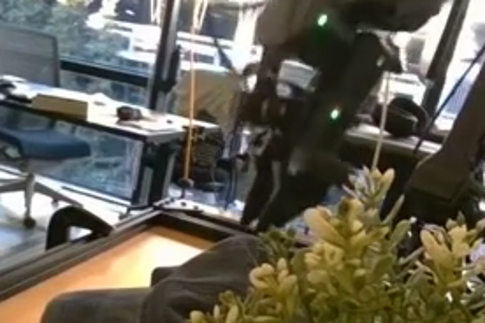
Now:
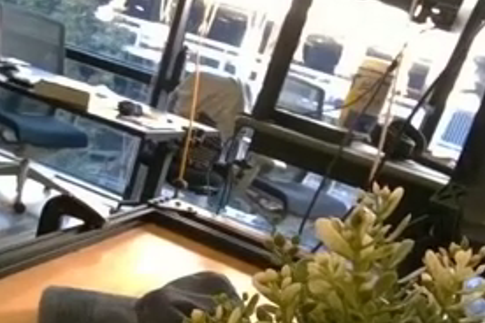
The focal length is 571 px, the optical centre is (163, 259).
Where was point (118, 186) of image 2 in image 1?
[125, 192]
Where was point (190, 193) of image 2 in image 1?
[198, 191]
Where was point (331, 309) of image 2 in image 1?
[331, 297]
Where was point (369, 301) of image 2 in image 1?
[365, 286]
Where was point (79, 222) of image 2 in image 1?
[87, 231]
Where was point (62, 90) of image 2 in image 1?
[60, 102]
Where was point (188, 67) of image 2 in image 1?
[183, 66]
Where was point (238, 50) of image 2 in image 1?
[231, 43]
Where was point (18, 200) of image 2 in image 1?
[27, 216]
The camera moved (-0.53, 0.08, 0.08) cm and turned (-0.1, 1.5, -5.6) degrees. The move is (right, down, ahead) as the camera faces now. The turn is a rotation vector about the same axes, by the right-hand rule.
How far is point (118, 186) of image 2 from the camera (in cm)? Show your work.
In image 1: (125, 192)
Lens distortion: small
With the camera's turn undone = (125, 192) rotated by (0.1, -1.5, 5.6) degrees = (117, 187)
Disparity in x = 117 − 118 = -1 px, too small to triangulate
Depth ≈ 371.2 cm
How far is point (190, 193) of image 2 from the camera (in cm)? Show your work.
In image 1: (198, 191)
Lens distortion: small
With the camera's turn undone = (198, 191) rotated by (0.1, -1.5, 5.6) degrees = (190, 193)
Disparity in x = 190 − 190 = 0 px, too small to triangulate
Depth ≈ 288.5 cm
